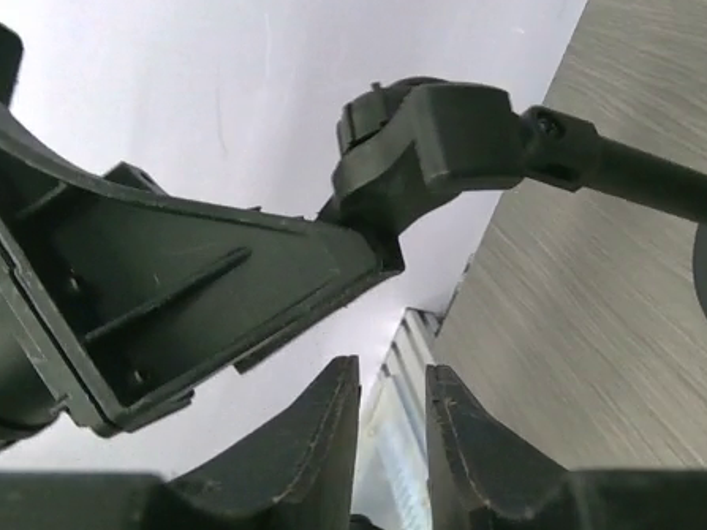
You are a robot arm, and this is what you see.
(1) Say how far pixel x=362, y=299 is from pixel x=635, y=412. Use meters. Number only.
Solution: 0.339
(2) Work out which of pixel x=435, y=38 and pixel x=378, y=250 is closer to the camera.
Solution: pixel x=378, y=250
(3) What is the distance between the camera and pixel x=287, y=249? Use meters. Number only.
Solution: 0.171
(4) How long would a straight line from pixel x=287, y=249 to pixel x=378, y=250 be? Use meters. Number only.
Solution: 0.026
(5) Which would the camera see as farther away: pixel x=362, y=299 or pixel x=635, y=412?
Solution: pixel x=362, y=299
